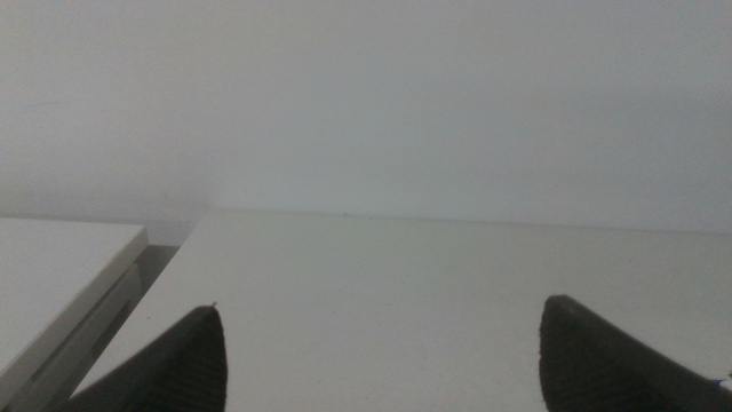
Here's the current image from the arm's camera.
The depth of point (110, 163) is 0.648 m.
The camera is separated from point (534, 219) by 0.668 m.
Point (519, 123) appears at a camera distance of 0.614 m.
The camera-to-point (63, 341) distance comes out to 0.463 m.
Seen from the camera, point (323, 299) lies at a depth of 0.487 m.
